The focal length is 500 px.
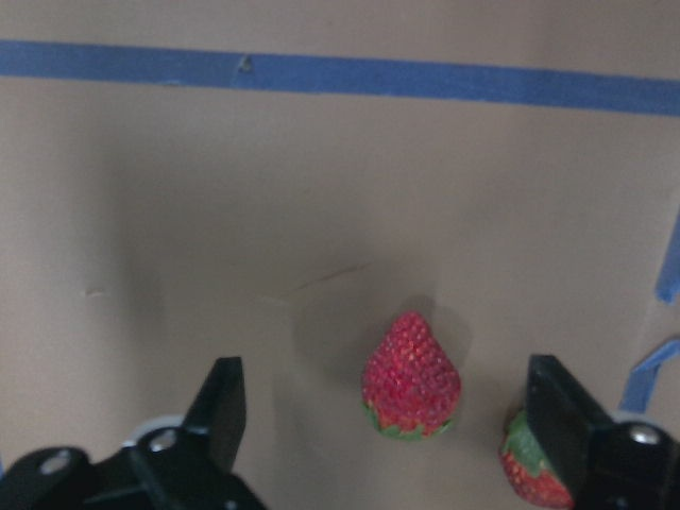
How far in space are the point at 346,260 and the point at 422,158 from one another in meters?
0.040

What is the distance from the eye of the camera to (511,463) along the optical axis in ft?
0.534

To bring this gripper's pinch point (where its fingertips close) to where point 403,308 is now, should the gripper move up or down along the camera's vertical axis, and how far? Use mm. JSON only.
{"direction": "up", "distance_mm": 20}

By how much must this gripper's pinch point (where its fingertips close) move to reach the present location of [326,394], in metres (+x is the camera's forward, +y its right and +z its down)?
(0.017, -0.019, 0.011)

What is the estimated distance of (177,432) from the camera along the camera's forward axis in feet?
0.349

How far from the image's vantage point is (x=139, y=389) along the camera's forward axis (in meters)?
0.177

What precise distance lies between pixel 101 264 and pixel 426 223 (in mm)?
105

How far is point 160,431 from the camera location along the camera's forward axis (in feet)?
0.345

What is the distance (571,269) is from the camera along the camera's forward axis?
0.520ft

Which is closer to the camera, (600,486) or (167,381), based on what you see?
(600,486)

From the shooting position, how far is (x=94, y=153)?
0.489ft

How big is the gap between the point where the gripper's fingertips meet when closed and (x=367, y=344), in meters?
0.013

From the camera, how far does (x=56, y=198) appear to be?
0.154 m

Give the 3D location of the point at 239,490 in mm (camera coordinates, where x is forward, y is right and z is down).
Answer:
(80, -18, 38)

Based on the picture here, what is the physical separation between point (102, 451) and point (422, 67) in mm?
176

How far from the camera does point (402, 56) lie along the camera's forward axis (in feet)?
0.454

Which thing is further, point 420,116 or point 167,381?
point 167,381

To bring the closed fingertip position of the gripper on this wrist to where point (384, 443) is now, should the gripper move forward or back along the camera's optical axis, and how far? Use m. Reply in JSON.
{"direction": "forward", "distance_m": 0.024}

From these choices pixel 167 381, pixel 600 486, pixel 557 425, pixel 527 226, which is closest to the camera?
pixel 600 486

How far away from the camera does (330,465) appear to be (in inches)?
7.36

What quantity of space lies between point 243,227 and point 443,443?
0.350 feet

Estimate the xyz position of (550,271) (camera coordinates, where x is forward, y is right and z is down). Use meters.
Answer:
(0.159, 0.065, 0.006)

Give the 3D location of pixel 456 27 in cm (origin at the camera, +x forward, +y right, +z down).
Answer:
(13.6, 2.9, -6.2)

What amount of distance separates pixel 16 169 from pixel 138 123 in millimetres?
42

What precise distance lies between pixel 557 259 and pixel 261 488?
13.7 cm

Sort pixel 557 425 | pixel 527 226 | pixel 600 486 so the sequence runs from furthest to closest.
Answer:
pixel 527 226 → pixel 557 425 → pixel 600 486

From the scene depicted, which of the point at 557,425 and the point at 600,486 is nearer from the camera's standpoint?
the point at 600,486
